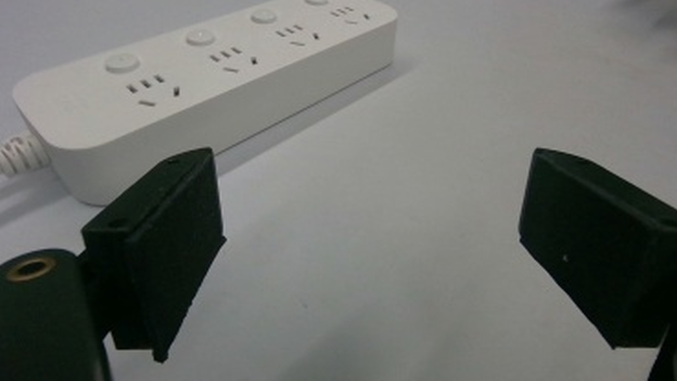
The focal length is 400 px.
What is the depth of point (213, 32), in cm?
21.5
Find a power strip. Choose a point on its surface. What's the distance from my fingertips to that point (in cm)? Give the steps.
Where the fingertips would meet: at (361, 171), depth ≈ 10.8 cm
Power strip: at (183, 92), depth ≈ 17.4 cm
Ahead = object depth − fingertip depth = 17.4 − 10.8 = 6.6 cm
Right of the fingertips ≈ -7.5 cm
Down from the fingertips ≈ -3.8 cm
Total distance = √(ahead² + right² + down²) = √(6.6² + (-7.5)² + (-3.8)²) = 10.7 cm
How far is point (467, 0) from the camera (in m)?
0.36
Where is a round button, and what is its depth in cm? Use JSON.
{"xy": [121, 63], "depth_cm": 18.4}
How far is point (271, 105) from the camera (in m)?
0.20
